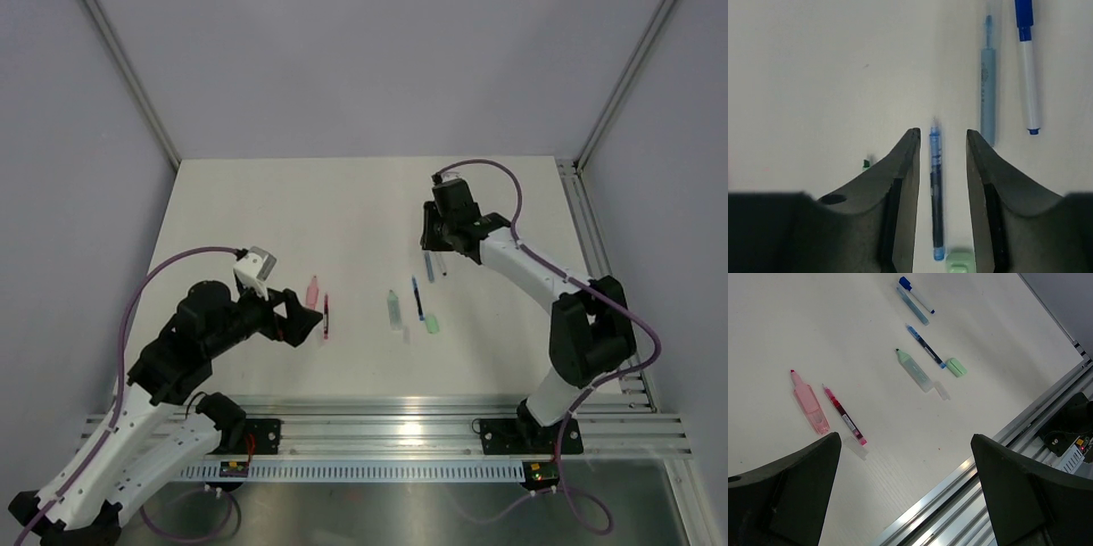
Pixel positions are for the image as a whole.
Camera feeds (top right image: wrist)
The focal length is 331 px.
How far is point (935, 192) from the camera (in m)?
0.272
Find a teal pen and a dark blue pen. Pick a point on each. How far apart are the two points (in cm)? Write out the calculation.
Teal pen: pixel (988, 78), depth: about 25.1 cm
Dark blue pen: pixel (936, 192), depth: about 27.2 cm
Gap in the image plane: about 10.1 cm
Depth gap = 27.2 - 25.1 = 2.1 cm
Total distance = sqrt(gap in the image plane^2 + depth gap^2) = sqrt(10.1^2 + 2.1^2) = 10.3 cm
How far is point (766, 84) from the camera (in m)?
0.294
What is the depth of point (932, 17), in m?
0.259
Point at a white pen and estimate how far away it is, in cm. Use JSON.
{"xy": [1026, 56], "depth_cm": 24.5}
